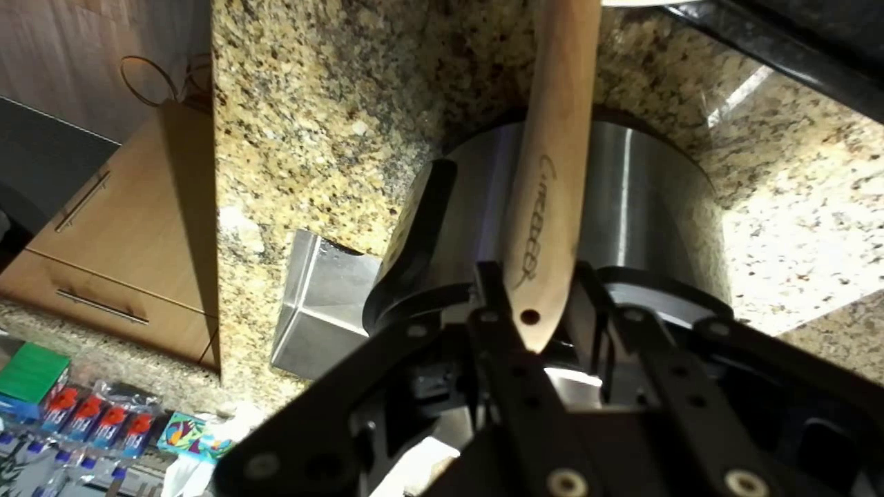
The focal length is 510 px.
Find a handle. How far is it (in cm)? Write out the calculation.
Location: (65, 223)
Edge pixels: (58, 232), (109, 172)
Span in pixels = √((109 − 58)² + (232 − 172)²) = 79 px
True span ≈ 20.0 cm
Depth = focal length × true span ÷ span in pixels = 510 × 20.0 ÷ 79 = 129.1 cm
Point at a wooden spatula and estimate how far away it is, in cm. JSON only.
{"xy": [541, 233], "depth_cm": 14.6}
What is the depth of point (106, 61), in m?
1.64
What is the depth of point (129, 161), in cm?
138.2
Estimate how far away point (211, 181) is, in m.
1.44
